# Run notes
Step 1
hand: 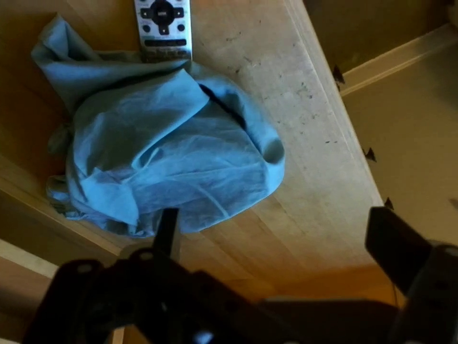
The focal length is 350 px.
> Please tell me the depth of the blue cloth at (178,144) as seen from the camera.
32.7 cm
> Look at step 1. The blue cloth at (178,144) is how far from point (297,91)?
18.0 cm
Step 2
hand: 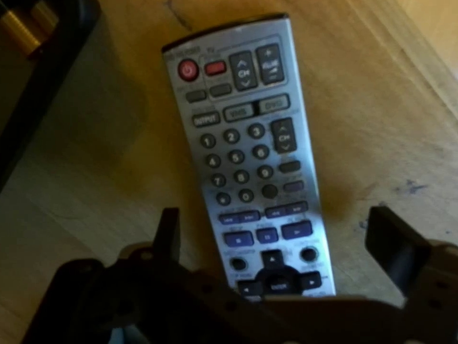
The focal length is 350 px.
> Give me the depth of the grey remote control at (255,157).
14.4 cm
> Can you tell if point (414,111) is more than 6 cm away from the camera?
yes
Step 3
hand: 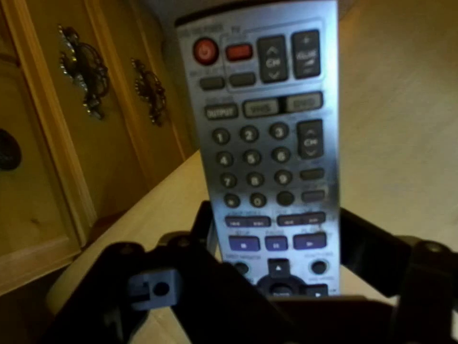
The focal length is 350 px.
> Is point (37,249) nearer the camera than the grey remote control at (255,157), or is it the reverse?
the grey remote control at (255,157)
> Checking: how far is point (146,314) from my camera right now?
11.6 cm
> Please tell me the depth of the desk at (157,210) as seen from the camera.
29.0 cm
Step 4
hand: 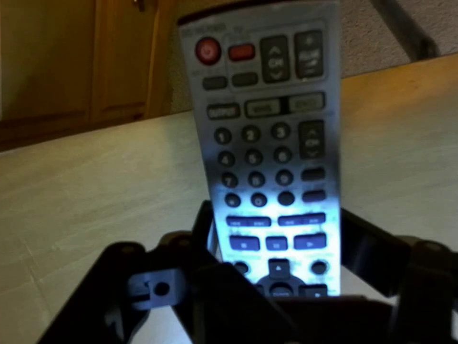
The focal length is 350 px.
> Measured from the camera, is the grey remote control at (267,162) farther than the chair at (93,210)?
no
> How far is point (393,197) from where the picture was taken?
18.8 cm
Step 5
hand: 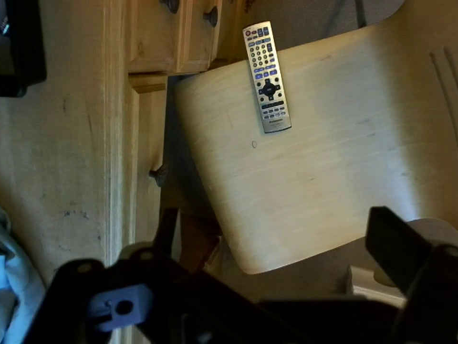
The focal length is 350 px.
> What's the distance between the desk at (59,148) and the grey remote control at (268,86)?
39.1 cm
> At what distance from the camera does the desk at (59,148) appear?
38.8 cm
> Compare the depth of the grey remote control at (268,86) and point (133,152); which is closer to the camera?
point (133,152)
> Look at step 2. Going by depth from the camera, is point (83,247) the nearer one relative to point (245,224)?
no
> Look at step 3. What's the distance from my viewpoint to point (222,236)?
14.5 cm
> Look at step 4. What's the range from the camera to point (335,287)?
14.4 cm
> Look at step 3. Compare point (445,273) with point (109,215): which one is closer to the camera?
point (445,273)
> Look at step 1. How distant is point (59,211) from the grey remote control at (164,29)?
33.0 cm
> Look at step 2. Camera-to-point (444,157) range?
15.9 cm
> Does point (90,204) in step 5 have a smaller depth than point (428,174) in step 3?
no
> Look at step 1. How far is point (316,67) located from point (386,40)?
97.0 cm
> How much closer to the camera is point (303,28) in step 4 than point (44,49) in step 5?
24.9 cm
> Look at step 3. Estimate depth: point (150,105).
52.8 cm
